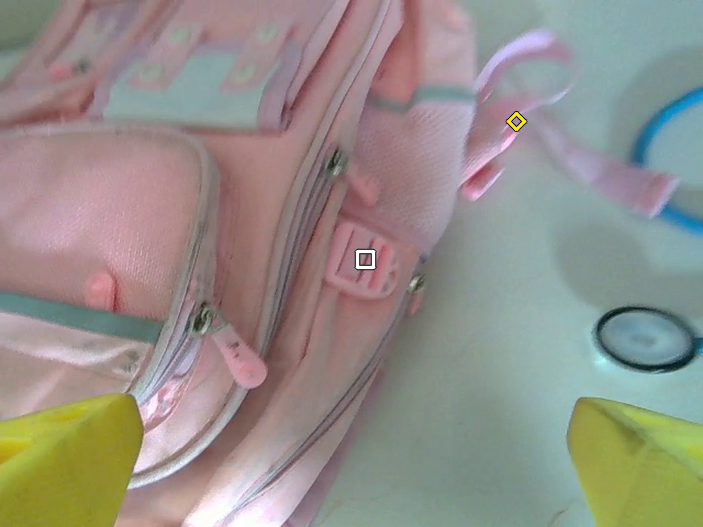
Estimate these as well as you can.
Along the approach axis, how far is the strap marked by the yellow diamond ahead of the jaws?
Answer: 246 millimetres
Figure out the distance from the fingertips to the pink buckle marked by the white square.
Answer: 125 millimetres
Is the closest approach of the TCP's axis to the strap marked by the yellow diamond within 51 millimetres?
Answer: No
